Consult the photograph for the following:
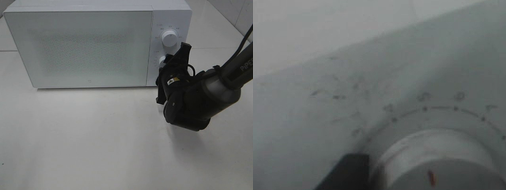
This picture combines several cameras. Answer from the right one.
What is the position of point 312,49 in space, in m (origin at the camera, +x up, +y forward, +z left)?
(0.012, 0.128, 0.018)

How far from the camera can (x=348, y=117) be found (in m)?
0.123

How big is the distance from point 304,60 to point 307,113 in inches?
0.53

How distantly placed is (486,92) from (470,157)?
0.020 m

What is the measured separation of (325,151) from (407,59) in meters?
0.032

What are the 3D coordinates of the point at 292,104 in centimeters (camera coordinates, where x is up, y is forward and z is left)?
(-0.2, 12.1, 2.1)

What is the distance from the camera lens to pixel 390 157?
12.0cm

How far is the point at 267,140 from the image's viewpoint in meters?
0.123

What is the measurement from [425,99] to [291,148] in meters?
0.036

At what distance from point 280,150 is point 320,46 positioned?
0.092 ft

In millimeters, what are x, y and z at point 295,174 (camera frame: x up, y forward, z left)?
(-20, 126, 21)

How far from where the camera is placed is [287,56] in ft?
0.428

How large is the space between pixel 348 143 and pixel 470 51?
0.129ft

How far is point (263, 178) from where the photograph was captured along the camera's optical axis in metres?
0.126

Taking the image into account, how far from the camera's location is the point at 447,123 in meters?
0.124

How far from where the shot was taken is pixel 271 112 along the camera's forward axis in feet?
0.399

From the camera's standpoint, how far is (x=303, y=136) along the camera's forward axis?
0.124 metres

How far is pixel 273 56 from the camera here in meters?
0.136
